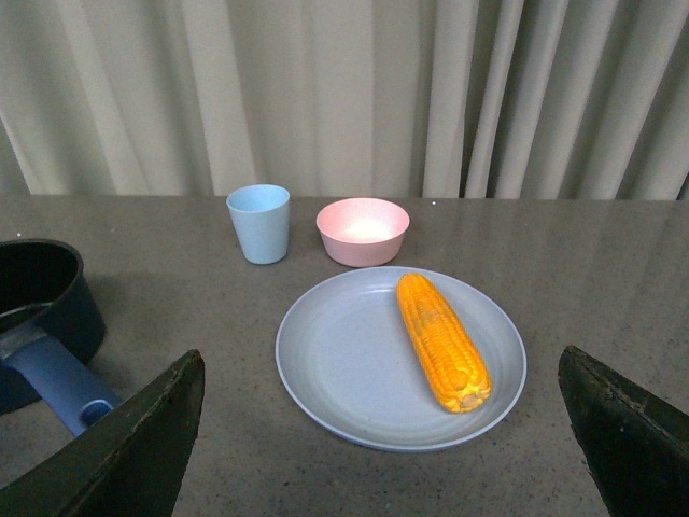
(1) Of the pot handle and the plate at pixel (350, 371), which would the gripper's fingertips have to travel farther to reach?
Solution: The plate
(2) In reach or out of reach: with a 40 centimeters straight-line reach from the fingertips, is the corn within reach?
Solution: Yes
